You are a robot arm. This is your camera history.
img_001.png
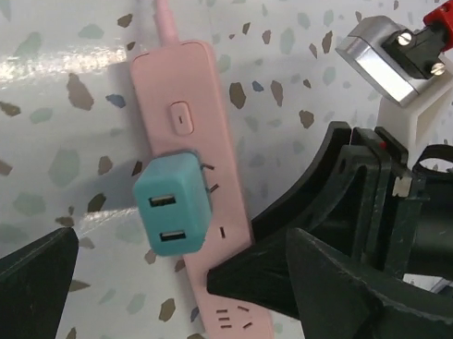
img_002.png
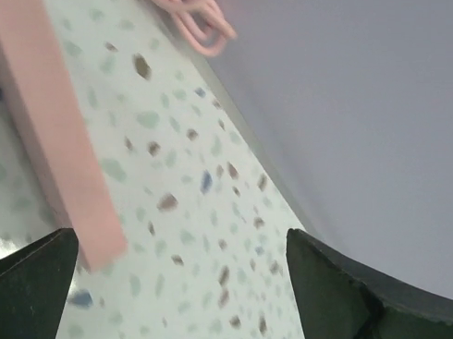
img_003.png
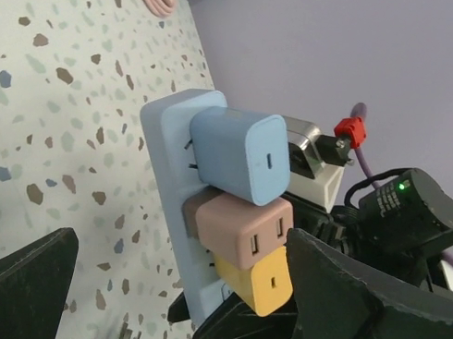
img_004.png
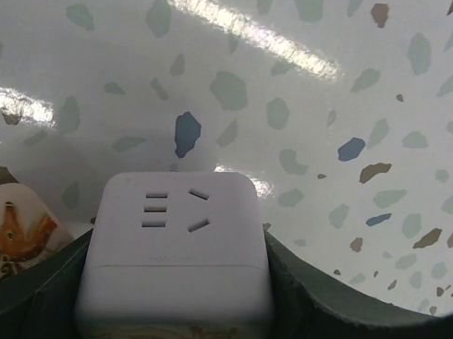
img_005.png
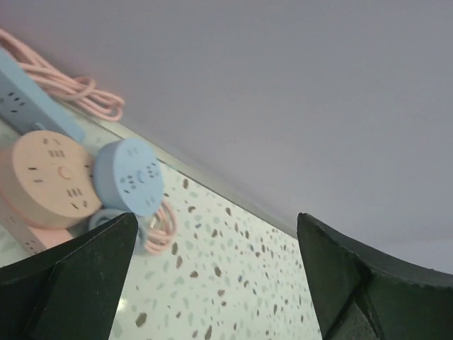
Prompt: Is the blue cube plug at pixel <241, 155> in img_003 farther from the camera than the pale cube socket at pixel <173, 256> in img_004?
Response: yes

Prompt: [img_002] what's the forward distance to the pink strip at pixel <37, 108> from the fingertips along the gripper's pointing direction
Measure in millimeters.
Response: 86

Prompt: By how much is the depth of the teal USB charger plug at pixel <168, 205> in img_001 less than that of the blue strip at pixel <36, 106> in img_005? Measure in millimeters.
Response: 133

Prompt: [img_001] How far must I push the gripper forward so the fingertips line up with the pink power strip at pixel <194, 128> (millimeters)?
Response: 66

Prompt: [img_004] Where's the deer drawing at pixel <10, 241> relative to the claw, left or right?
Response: left

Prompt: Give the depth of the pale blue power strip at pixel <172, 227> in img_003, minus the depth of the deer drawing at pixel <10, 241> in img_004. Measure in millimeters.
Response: 72

